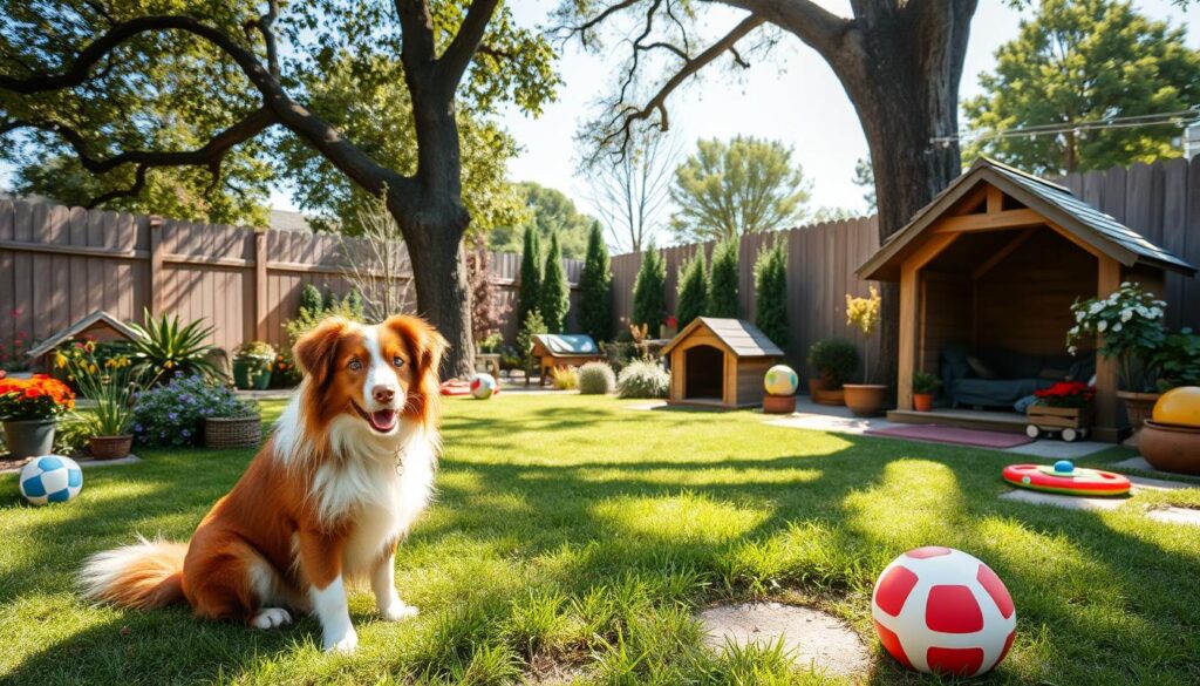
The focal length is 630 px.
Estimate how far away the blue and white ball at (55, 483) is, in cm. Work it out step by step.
Endpoints: (19, 480), (83, 480)
Physical span ≈ 37.6 cm
Span in the image = 83 - 19 = 64 px
Depth = focal length * physical span / span in the image = 630 * 37.6 / 64 = 370.1 cm
